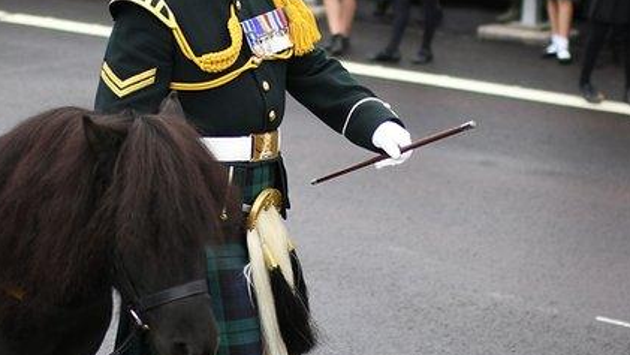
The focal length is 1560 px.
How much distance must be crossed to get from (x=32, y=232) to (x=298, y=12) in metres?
1.51

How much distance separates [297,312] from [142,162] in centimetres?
120

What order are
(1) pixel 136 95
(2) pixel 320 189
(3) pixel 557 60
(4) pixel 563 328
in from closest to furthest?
1. (1) pixel 136 95
2. (4) pixel 563 328
3. (2) pixel 320 189
4. (3) pixel 557 60

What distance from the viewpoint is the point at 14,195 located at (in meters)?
3.94

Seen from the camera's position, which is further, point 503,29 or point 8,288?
point 503,29

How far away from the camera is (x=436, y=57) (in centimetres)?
1381

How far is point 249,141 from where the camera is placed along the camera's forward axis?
4810 millimetres

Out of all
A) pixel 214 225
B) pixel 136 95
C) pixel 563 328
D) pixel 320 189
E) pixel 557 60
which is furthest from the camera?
pixel 557 60

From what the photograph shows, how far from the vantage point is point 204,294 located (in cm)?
378

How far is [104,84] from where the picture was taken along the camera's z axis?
4.65 meters

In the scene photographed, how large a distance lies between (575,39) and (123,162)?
11401mm

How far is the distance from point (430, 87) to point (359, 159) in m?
2.66

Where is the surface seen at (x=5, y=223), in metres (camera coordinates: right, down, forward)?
(-0.79, 0.12, 3.97)

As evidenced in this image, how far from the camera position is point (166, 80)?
184 inches

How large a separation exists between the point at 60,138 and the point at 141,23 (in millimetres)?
823

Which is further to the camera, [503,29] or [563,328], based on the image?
[503,29]

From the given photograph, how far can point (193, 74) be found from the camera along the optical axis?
15.6 ft

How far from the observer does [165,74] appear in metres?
4.67

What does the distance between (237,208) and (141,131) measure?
14.0 inches

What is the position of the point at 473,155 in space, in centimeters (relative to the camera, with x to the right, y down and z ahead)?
(103, -15, 1032)

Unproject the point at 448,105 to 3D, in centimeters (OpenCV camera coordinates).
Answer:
(99, -54, 1176)

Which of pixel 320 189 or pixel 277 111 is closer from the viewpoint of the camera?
pixel 277 111

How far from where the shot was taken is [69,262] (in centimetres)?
387
